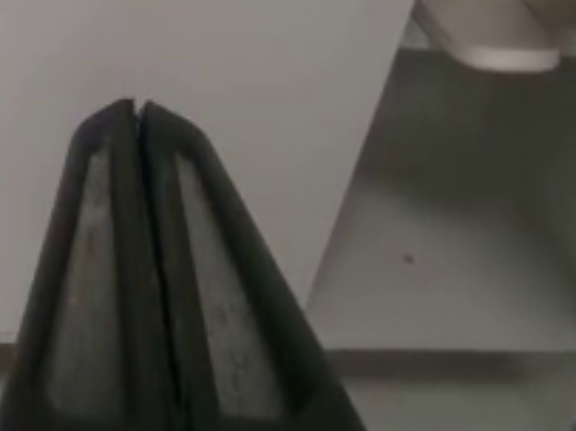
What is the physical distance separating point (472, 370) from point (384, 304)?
11.3cm

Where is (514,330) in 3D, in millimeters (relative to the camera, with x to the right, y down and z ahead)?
(105, 55, 493)

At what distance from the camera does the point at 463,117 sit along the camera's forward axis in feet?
1.977

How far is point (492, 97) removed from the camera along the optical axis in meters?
0.602

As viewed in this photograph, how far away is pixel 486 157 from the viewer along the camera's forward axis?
1.931ft

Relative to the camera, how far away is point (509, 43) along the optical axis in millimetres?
388

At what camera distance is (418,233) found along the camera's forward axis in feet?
1.734

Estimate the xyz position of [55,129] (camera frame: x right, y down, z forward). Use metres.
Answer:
(-0.083, -0.031, 0.325)

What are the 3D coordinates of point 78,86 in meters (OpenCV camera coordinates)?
(-0.073, -0.045, 0.317)

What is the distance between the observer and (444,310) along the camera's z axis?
0.494 m

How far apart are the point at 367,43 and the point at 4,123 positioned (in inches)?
5.13

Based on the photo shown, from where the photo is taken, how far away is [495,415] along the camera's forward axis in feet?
1.843

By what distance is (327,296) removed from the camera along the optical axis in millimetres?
481

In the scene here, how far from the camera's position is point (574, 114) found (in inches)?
20.84
